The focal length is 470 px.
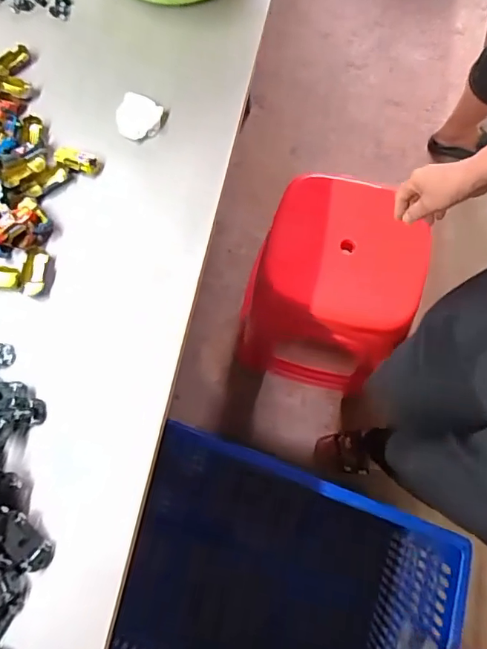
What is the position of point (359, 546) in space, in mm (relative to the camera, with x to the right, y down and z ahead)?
(279, 510, 1185)

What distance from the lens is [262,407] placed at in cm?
127.0

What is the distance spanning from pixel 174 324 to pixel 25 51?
49.4 centimetres

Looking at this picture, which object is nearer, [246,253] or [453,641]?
[453,641]

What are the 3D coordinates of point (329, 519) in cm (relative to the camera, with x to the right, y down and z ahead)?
(21.7, 46.4, 122.4)

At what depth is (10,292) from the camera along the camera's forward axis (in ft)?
1.96

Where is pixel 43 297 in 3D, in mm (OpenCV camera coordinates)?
(-256, -42, 604)

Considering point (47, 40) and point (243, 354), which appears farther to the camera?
point (243, 354)

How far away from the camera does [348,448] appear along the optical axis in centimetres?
122.0

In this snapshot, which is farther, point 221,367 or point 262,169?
point 262,169

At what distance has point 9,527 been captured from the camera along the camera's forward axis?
1.712 ft

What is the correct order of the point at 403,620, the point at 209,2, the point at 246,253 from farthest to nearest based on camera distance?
the point at 246,253
the point at 403,620
the point at 209,2

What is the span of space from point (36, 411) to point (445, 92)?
1552 millimetres

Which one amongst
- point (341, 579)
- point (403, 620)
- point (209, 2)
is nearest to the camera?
point (209, 2)

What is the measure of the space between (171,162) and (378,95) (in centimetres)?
112.8

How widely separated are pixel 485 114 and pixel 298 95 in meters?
0.60

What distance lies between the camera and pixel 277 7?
153.9 centimetres

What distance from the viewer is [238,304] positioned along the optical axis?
1330mm

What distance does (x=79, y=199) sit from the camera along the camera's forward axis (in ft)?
2.10

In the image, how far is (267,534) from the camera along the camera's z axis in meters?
1.21

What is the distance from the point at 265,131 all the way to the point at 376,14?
2.093 ft

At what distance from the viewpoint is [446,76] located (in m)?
1.47

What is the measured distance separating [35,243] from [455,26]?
168.5 centimetres
